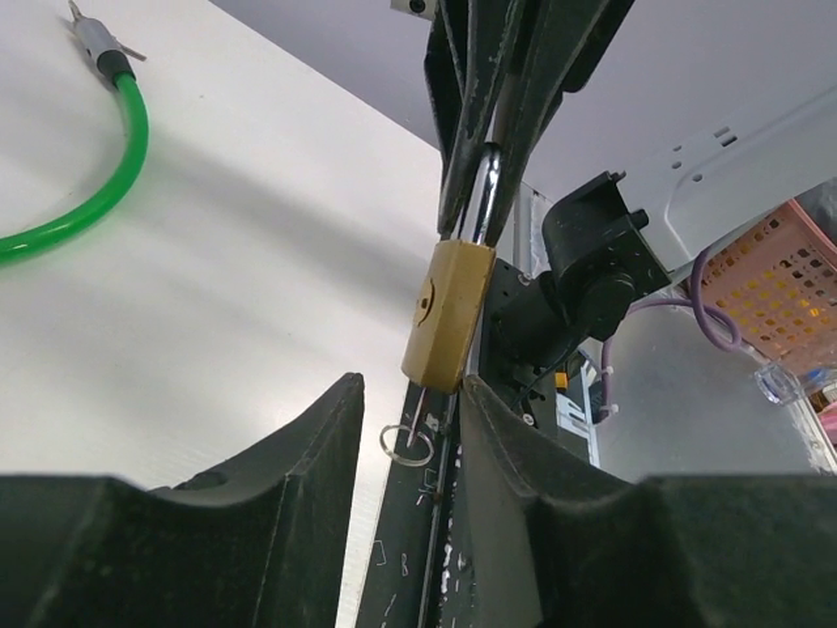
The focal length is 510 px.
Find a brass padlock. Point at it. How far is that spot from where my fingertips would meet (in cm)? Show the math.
Where the fingertips would meet: at (408, 385), depth ≈ 14.9 cm
Brass padlock: at (449, 306), depth ≈ 12.9 cm
Forward = object depth − fingertip depth = 12.9 − 14.9 = -2.0 cm
Right of the fingertips ≈ 1.1 cm
Down from the fingertips ≈ -2.2 cm
Straight-line distance = √(forward² + right² + down²) = √((-2.0)² + 1.1² + (-2.2)²) = 3.2 cm
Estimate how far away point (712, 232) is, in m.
0.313
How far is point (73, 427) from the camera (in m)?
0.227
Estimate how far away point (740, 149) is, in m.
0.288
